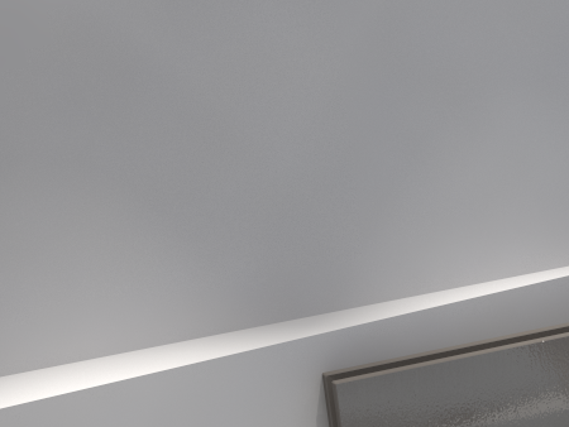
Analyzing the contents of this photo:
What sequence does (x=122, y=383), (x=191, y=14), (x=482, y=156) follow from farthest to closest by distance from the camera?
(x=482, y=156)
(x=191, y=14)
(x=122, y=383)

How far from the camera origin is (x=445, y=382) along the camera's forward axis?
2.14m

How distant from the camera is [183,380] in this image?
2045 millimetres

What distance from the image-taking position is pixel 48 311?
6.99 ft

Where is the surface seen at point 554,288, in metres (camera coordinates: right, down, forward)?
(0.55, 0.16, 2.34)

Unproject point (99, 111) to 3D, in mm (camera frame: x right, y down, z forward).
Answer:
(-349, -191, 2113)

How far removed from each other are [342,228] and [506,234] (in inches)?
14.2

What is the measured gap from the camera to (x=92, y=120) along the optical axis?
6.92ft

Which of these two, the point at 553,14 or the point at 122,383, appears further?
the point at 553,14

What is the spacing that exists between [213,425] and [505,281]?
2.32 ft

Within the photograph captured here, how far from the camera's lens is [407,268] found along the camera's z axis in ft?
7.63

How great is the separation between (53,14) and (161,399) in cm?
73

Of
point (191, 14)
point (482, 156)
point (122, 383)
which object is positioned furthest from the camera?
point (482, 156)

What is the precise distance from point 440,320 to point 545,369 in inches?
8.7

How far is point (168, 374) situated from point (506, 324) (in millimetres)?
718

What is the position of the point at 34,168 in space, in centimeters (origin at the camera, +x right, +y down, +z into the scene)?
(-47, -8, 209)

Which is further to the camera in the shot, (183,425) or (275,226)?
(275,226)

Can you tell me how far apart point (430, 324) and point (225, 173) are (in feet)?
1.65

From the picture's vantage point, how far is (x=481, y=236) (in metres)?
2.36

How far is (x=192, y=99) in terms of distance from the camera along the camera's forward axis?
2.16m

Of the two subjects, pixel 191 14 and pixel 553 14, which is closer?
pixel 191 14

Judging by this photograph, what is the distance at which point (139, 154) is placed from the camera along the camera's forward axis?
2.14m

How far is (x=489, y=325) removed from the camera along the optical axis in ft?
7.51
